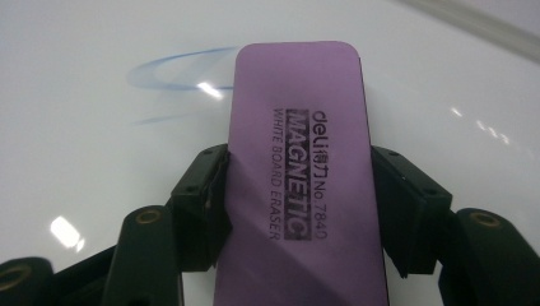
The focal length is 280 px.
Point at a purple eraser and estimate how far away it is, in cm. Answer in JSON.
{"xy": [301, 258], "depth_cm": 7.7}
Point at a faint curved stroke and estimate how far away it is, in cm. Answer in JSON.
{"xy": [142, 78], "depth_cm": 14.3}
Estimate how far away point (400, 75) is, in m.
0.14
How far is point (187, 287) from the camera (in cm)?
10.5
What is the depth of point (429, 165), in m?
0.12
